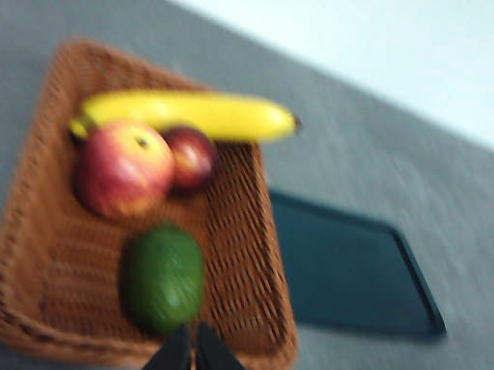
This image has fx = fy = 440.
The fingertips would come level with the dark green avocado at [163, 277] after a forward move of 14.4 centimetres.
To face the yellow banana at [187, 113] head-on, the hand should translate 0.6 centimetres to the left and 3.4 centimetres up.
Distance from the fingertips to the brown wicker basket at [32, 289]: 18.0 centimetres.
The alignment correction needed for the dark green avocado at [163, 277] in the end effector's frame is 2.0 centimetres to the left and 5.3 centimetres down.
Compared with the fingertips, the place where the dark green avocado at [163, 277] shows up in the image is higher.
